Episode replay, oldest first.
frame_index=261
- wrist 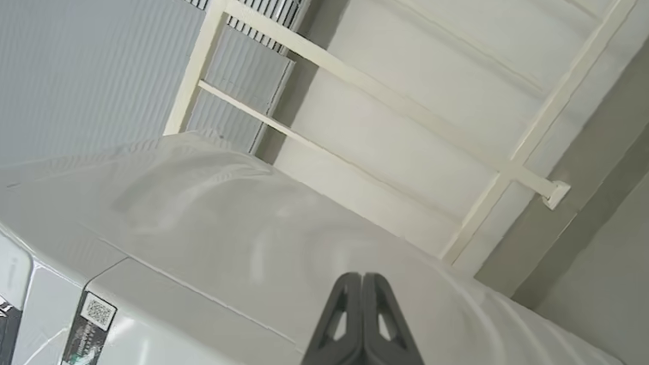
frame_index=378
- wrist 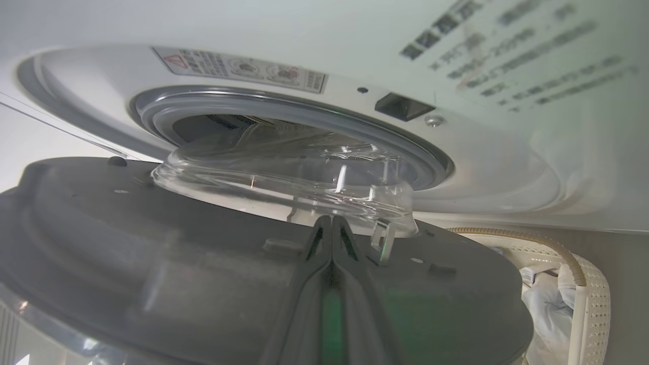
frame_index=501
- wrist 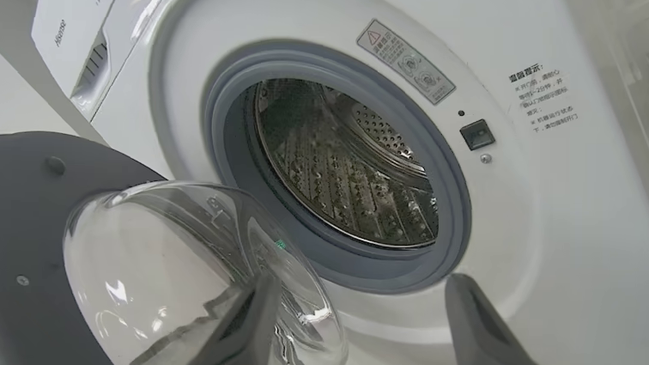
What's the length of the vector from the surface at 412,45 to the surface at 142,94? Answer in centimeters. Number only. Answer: 32.6
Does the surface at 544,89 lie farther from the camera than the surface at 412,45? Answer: no
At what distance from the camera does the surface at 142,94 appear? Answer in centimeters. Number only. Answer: 49.8
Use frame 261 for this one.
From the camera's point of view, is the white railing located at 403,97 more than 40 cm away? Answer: yes
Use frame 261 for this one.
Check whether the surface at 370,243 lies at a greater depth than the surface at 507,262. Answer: no
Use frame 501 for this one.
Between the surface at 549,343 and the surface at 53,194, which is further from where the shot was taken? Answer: surface at 549,343
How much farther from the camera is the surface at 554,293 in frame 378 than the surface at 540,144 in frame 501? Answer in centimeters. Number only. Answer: 5.9
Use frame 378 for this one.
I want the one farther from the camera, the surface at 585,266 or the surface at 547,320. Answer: surface at 547,320
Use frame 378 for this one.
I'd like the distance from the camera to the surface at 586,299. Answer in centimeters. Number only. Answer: 27.5
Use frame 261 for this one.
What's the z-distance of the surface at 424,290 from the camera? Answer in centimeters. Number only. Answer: 48.7
